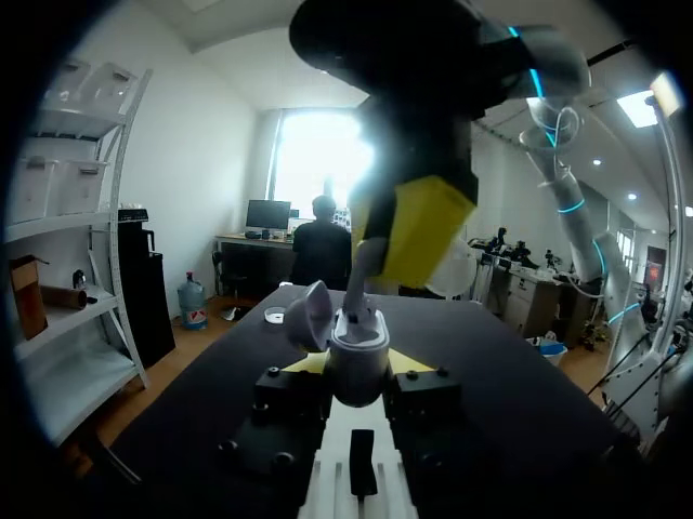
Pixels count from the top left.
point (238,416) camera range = 19.4 cm
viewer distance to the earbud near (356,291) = 8.7 cm
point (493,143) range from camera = 241.3 cm
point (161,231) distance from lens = 142.3 cm
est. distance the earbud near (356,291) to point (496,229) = 317.9 cm
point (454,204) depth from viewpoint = 6.7 cm
